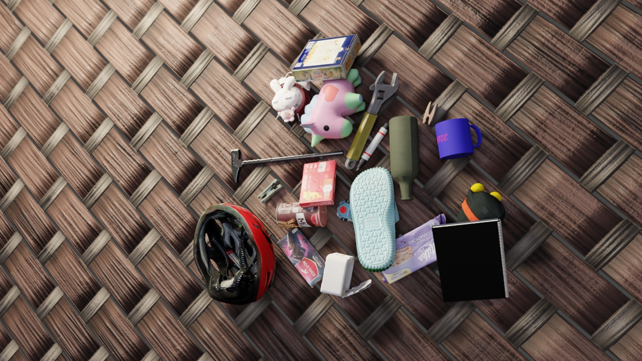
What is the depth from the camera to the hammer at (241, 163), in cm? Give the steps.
Edge pixels: (230, 154), (342, 154)
Physical span parallel to the image plane ~ 31.0 cm
Span in the image = 342 - 230 = 112 px
Focal length ~ 460 px
Distance from the camera = focal length * physical span / span in the image = 460 * 31.0 / 112 = 127.3 cm
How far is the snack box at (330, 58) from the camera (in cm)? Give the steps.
Edge pixels: (293, 63), (357, 55)
Physical span parallel to the image plane ~ 16.5 cm
Span in the image = sqrt((357 - 293)**2 + (63 - 55)**2) = 64 px
Distance from the camera = focal length * physical span / span in the image = 460 * 16.5 / 64 = 118.6 cm
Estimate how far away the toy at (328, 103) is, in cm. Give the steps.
Edge pixels: (300, 125), (362, 97)
Physical span parallel to the image plane ~ 17.8 cm
Span in the image = sqrt((362 - 300)**2 + (125 - 97)**2) = 68 px
Distance from the camera = focal length * physical span / span in the image = 460 * 17.8 / 68 = 120.4 cm
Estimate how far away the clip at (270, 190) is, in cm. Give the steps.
Edge pixels: (259, 199), (279, 181)
Physical span parallel to the image plane ~ 7.4 cm
Span in the image = sqrt((279 - 259)**2 + (199 - 181)**2) = 27 px
Distance from the camera = focal length * physical span / span in the image = 460 * 7.4 / 27 = 126.1 cm
